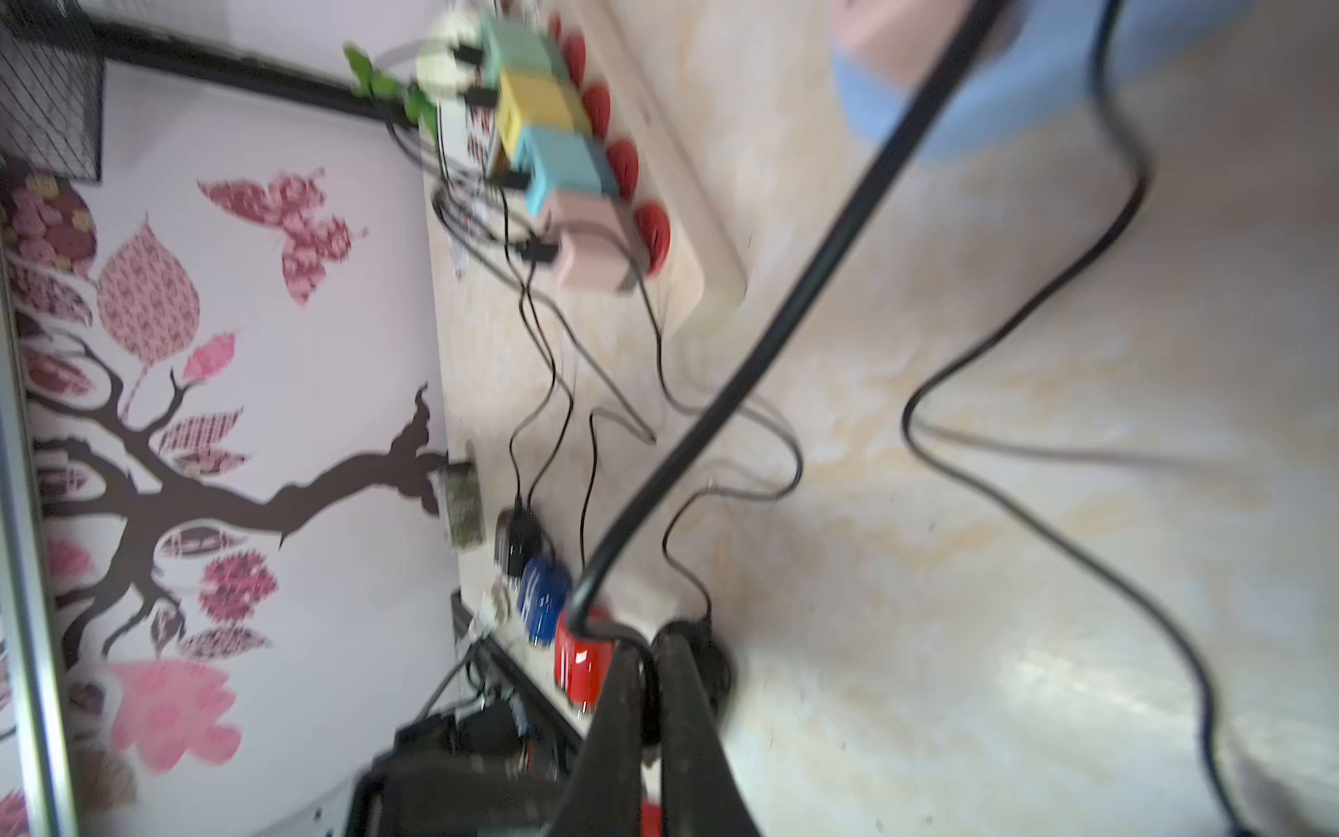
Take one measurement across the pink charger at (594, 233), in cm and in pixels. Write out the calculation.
True span ≈ 4.5 cm
Opposite edges: (588, 289), (599, 195)
Span in pixels = √((599 − 588)² + (289 − 195)²) = 95 px
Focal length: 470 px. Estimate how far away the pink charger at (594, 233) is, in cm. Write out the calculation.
Distance = focal length × true span ÷ span in pixels = 470 × 4.5 ÷ 95 = 22.3 cm
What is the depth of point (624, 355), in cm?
32.4
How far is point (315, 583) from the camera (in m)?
0.68
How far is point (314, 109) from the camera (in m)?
0.69
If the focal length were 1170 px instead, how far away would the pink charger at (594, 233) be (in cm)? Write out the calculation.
Distance = focal length × true span ÷ span in pixels = 1170 × 4.5 ÷ 95 = 55.4 cm
